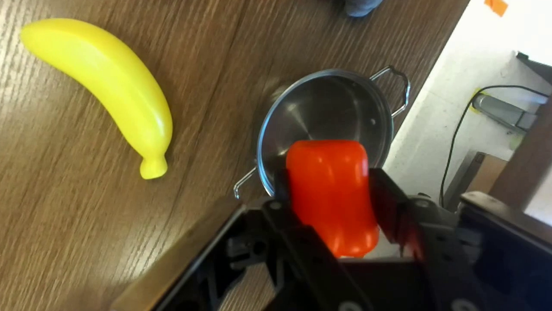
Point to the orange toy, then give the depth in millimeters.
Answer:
[331,194], 149 millimeters

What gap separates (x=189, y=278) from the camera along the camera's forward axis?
0.284 feet

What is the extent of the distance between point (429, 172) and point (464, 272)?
4.244 ft

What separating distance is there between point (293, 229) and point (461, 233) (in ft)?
0.21

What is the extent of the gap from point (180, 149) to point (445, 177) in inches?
51.78

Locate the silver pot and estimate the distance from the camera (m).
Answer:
[319,108], 0.223 m

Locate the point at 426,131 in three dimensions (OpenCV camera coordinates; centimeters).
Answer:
(55.8, -9.6, 118.0)

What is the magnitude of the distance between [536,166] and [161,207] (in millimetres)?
208

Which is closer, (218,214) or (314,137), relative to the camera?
(218,214)

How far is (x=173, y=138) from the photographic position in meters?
0.21

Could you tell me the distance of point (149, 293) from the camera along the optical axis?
0.269 ft

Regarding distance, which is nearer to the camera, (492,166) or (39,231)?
(39,231)

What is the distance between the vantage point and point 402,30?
9.09 inches

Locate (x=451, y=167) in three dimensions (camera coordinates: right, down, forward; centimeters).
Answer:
(70.8, 4.3, 127.9)

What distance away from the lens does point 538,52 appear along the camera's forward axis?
119.6cm

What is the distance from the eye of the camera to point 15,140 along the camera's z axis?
176 millimetres

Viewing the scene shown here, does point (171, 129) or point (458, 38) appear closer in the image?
point (171, 129)

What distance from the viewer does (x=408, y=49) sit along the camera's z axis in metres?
0.24

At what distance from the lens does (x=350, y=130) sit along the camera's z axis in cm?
22.9
